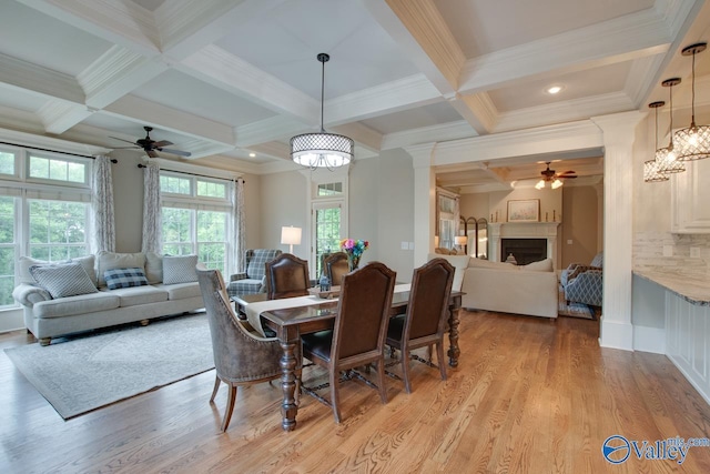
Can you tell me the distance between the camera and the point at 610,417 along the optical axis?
2.23 meters

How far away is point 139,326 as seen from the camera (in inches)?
177

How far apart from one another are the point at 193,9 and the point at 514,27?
7.65 feet

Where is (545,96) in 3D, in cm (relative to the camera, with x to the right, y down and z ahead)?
(216, -160, 373)

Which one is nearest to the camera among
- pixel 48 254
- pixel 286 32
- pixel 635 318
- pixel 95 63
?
pixel 286 32

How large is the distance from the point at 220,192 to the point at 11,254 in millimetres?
3225

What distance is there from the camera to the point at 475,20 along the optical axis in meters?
2.46

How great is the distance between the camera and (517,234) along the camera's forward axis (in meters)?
9.16

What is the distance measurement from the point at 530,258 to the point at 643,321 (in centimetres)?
577

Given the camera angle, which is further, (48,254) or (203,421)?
(48,254)

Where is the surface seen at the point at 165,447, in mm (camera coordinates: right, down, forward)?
(-1110, 1237, 1927)

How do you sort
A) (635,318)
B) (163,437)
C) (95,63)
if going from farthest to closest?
(635,318), (95,63), (163,437)

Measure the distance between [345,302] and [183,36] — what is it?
2.18 metres

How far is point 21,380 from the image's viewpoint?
2.81 m

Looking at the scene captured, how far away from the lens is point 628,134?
365 cm

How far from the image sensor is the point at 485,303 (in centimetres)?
517

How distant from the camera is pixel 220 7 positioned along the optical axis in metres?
2.07

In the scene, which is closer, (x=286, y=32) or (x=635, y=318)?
(x=286, y=32)

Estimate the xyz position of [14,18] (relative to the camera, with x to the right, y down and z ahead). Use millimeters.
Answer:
(-2515, -1617, 2430)

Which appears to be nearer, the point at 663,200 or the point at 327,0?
the point at 327,0

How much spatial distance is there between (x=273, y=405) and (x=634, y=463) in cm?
222

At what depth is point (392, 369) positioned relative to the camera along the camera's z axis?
10.2 ft

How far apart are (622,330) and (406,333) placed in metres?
2.79
